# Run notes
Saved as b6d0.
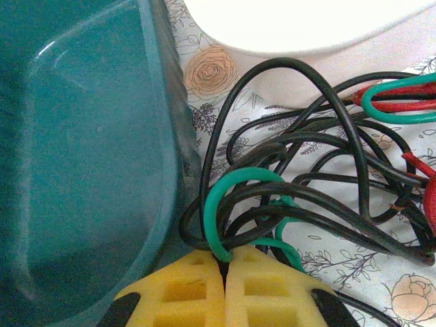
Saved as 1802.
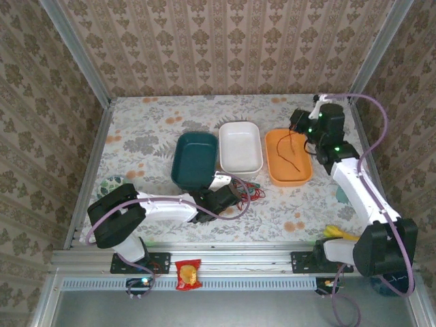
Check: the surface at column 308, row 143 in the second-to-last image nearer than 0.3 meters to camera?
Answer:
Yes
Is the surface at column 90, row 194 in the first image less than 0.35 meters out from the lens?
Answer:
Yes
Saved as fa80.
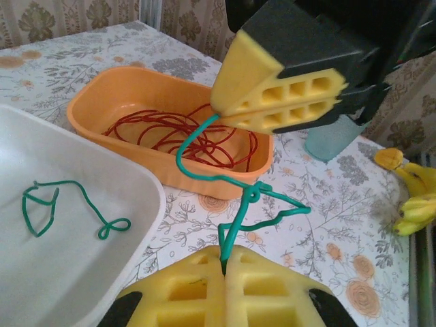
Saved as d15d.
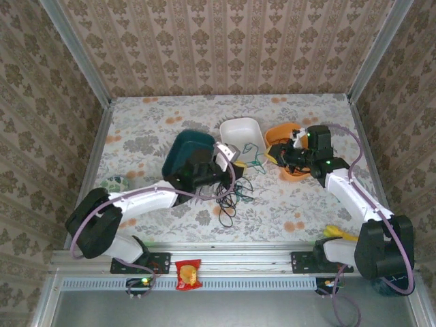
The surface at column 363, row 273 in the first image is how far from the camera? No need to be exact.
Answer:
0.12 meters
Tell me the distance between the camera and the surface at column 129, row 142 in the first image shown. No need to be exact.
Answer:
0.18 meters
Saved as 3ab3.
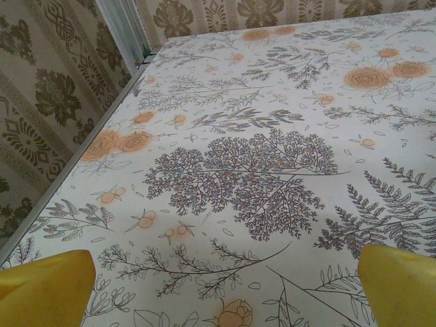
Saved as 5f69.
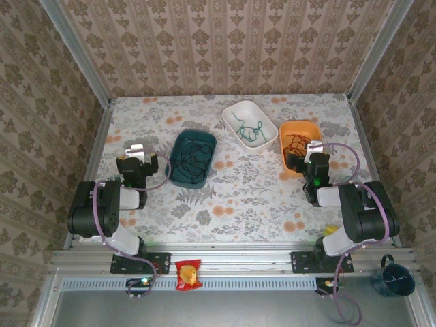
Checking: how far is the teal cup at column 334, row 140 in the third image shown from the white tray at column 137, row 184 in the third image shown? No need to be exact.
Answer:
0.31 meters
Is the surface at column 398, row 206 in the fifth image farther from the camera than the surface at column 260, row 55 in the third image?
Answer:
Yes
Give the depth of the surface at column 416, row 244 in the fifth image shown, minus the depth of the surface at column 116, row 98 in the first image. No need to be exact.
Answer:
-0.04 meters
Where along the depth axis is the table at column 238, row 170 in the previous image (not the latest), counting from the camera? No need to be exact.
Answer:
0.21 meters
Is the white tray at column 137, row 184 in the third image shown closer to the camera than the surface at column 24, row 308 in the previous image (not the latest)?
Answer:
No
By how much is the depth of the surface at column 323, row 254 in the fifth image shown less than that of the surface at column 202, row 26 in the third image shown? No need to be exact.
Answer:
0.50 meters
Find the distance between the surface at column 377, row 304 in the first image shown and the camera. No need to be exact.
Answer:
0.11 meters
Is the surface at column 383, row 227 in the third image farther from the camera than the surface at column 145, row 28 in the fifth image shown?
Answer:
No
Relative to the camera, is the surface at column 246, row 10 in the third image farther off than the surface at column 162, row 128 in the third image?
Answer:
No
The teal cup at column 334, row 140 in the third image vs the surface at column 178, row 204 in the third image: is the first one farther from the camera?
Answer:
Yes
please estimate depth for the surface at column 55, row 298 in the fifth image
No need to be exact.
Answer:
0.08 meters
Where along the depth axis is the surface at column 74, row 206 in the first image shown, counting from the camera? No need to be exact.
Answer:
0.18 meters
